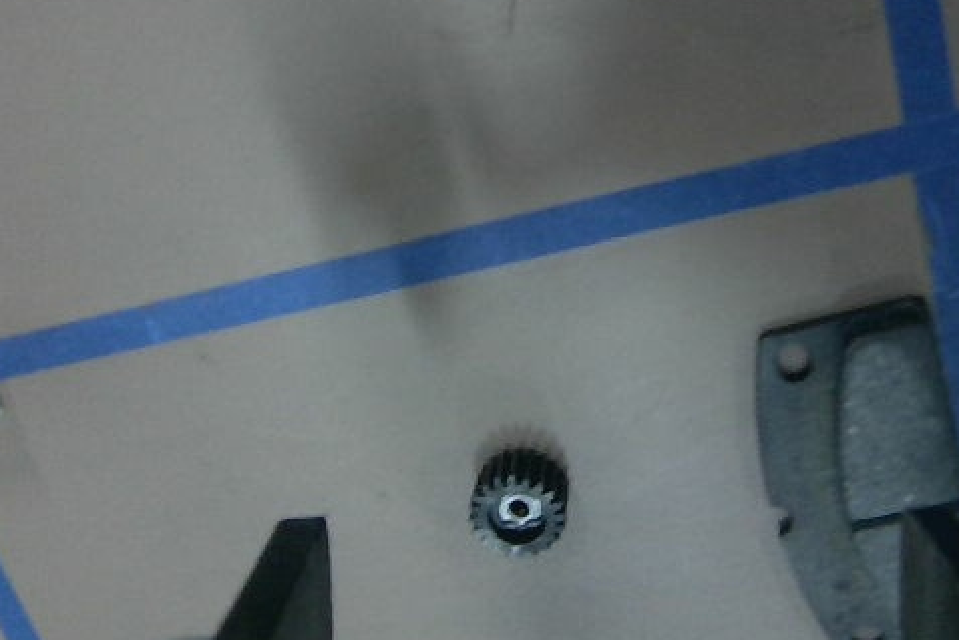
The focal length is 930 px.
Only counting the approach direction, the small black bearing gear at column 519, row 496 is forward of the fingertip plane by four centimetres.
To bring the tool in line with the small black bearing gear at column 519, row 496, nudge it left.
